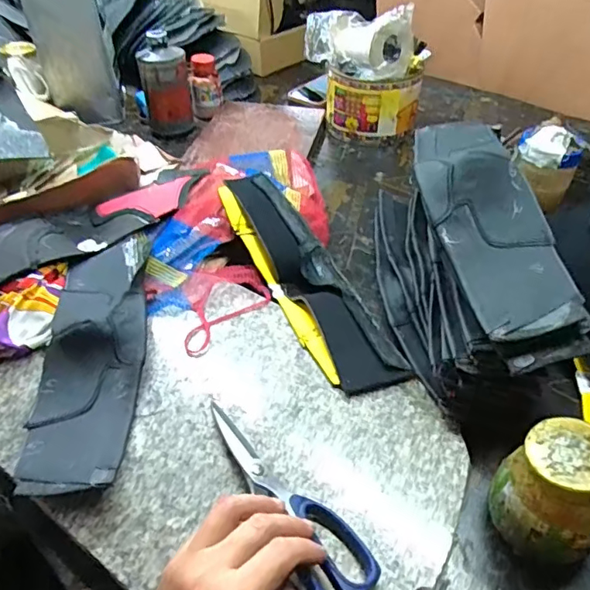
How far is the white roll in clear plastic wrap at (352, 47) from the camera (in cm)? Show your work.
Endpoints: (304, 50), (413, 40)
True span ≈ 16.8 cm
Apparent span = √((413 - 304)² + (50 - 40)²) = 109 px
Focal length ≈ 520 px
Depth = focal length · true span / apparent span = 520 · 16.8 / 109 = 80.1 cm
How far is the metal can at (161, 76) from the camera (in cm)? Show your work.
Endpoints: (155, 30), (176, 136)
True span ≈ 17.2 cm
Apparent span = √((176 - 155)² + (136 - 30)²) = 108 px
Depth = focal length · true span / apparent span = 520 · 17.2 / 108 = 82.8 cm
